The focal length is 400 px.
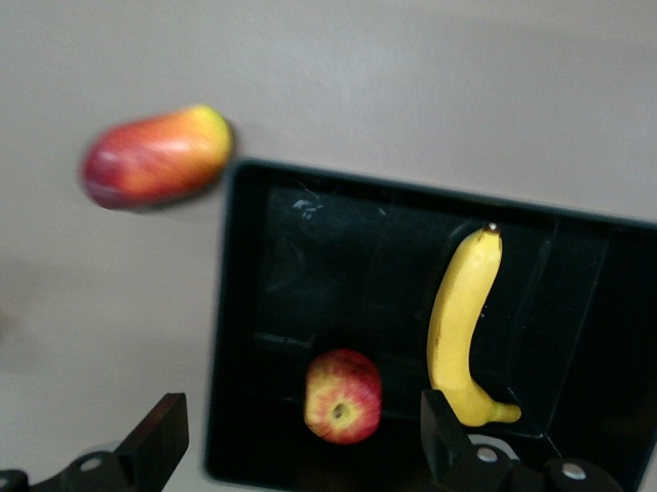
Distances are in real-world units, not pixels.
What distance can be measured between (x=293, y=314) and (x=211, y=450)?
5.07 inches

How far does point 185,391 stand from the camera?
39.5 centimetres

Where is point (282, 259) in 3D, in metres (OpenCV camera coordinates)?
(-0.044, 0.008, 0.358)

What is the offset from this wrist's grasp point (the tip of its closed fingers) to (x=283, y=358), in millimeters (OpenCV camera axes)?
(-36, 41, 217)

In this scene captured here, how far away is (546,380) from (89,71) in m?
0.49

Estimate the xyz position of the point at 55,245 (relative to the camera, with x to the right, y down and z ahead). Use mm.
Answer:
(-253, -5, 362)

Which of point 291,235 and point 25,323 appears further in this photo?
point 25,323

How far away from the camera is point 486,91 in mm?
322

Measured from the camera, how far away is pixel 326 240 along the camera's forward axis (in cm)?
35.3

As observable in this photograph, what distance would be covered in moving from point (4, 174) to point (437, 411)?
1.339ft

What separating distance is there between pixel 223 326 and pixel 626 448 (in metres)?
0.32

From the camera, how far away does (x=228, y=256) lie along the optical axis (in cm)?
26.2

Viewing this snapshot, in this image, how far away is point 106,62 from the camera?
324mm

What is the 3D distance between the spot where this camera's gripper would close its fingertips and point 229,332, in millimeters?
149

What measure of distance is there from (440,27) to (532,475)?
317 mm

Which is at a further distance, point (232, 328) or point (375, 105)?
point (375, 105)

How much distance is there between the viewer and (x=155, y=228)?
356mm

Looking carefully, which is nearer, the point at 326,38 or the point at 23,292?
the point at 326,38

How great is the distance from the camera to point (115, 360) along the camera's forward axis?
1.275 ft

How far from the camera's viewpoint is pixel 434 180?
340 mm

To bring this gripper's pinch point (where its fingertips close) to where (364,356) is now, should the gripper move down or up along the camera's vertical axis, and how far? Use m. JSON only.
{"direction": "down", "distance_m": 0.038}

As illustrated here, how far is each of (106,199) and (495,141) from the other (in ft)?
1.03

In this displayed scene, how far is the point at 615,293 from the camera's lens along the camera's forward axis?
0.33 metres

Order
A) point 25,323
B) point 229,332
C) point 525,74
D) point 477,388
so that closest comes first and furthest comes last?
point 229,332
point 525,74
point 477,388
point 25,323

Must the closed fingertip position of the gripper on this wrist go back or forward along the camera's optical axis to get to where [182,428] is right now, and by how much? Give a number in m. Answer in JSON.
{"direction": "back", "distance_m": 0.019}

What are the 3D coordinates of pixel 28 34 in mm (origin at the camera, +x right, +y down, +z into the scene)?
(-246, -175, 321)

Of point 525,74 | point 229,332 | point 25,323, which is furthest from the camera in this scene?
point 25,323
